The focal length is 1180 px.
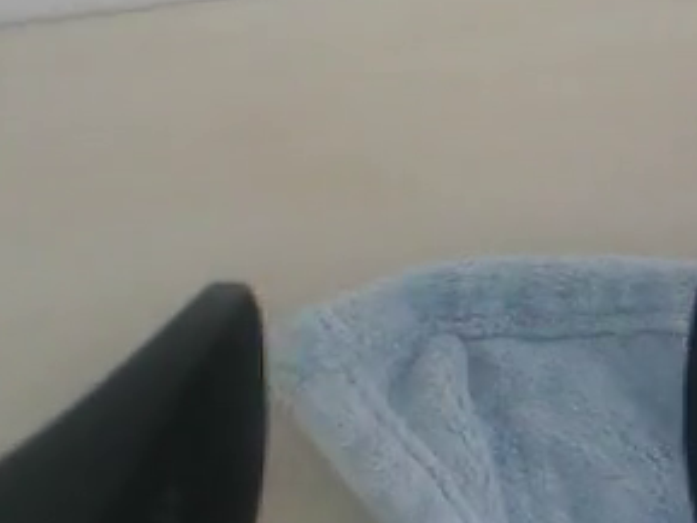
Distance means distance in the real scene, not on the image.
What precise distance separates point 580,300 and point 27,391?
176 millimetres

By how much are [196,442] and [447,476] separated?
25.2 cm

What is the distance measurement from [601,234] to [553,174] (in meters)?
0.029

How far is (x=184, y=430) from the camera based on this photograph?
0.310ft

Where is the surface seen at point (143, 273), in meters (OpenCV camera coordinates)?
(-0.067, 0.003, 0.409)

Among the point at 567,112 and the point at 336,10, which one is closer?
the point at 567,112

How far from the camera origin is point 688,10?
16.30 inches

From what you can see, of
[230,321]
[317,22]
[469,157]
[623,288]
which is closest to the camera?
[230,321]

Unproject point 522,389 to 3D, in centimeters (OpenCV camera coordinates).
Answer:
(5.1, 3.7, 35.0)

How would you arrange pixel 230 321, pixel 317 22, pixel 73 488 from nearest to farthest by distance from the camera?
pixel 73 488, pixel 230 321, pixel 317 22

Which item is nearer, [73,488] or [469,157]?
[73,488]

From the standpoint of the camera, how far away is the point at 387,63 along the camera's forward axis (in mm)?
432

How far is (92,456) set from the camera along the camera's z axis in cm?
8.6

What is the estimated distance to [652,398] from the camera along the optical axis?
0.339m

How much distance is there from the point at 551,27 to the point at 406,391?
0.493 feet

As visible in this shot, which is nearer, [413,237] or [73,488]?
[73,488]

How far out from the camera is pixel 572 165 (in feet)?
1.273

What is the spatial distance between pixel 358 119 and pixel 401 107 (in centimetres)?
1.6

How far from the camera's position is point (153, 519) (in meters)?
0.087

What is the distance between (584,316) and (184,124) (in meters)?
0.169

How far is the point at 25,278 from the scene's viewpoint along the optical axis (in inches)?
16.55

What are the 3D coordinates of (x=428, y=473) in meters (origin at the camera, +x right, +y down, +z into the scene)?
(0.023, 0.059, 0.345)

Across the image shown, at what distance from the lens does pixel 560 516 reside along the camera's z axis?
329mm
